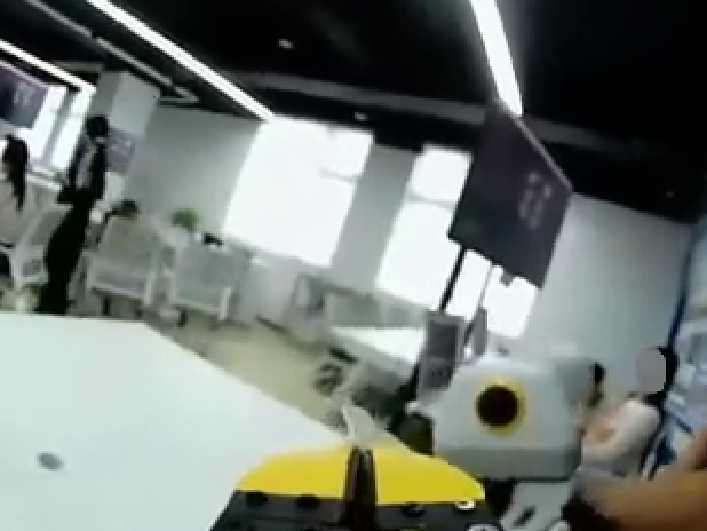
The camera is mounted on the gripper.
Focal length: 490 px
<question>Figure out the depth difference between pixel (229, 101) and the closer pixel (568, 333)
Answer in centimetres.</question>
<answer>145 cm</answer>
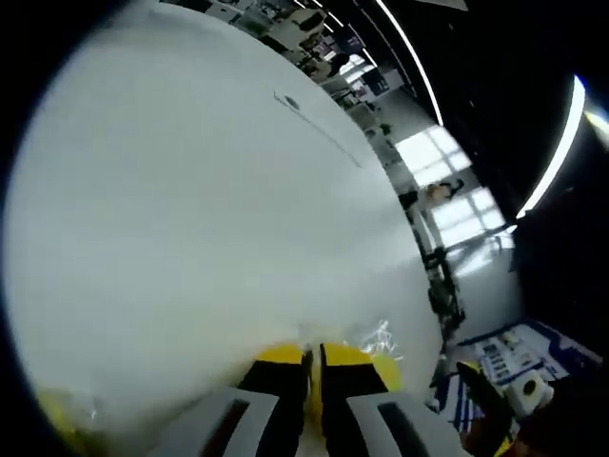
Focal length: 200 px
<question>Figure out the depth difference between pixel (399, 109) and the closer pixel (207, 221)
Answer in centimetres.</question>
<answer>432 cm</answer>
